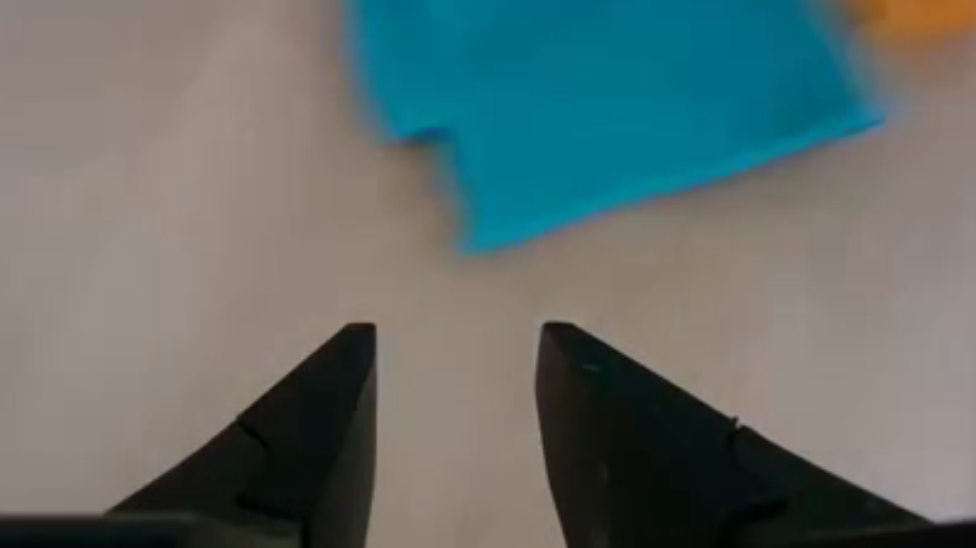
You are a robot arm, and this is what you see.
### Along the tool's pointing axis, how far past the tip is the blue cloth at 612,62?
131mm

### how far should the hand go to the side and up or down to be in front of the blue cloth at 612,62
54mm to the right; 24mm up

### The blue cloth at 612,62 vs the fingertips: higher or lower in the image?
higher

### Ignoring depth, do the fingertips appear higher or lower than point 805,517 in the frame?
higher

